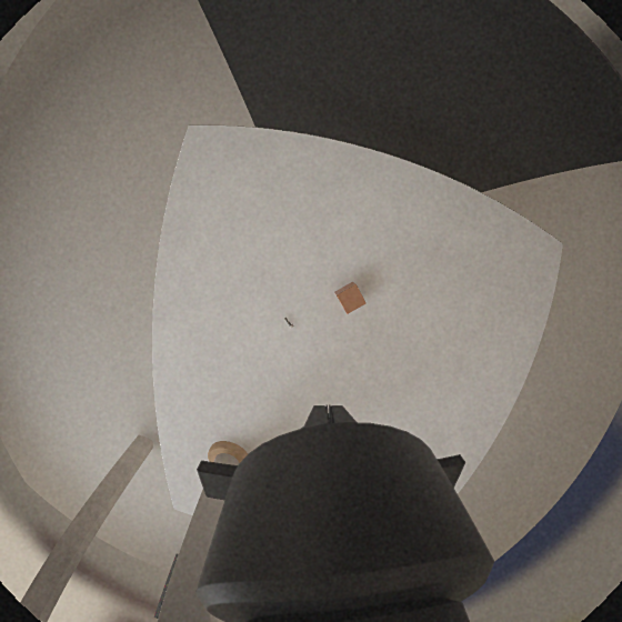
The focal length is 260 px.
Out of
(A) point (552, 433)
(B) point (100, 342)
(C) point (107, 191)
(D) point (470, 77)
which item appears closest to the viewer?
(D) point (470, 77)

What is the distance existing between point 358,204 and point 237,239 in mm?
195

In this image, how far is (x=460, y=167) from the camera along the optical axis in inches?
24.57

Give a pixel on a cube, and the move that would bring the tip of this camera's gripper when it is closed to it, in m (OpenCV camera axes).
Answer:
(350, 298), offset (0.049, -0.071, 0.245)

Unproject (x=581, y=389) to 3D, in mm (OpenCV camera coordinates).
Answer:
(2392, 693, 1272)

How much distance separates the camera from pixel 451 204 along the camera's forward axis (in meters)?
0.367

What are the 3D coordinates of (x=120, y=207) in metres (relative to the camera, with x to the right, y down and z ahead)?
(-0.946, -0.516, 0.954)

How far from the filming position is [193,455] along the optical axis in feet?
1.565

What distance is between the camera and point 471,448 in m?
0.488

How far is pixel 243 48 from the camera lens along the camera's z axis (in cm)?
29.9

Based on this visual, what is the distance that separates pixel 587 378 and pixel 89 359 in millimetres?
3802

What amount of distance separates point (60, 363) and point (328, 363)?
1.929 meters

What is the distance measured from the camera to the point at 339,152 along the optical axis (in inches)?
13.73

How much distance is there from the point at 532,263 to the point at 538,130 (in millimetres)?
297

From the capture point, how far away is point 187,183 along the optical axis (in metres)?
0.354

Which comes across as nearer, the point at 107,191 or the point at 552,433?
the point at 107,191

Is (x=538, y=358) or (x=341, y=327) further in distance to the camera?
(x=538, y=358)

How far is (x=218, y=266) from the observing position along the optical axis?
15.22 inches
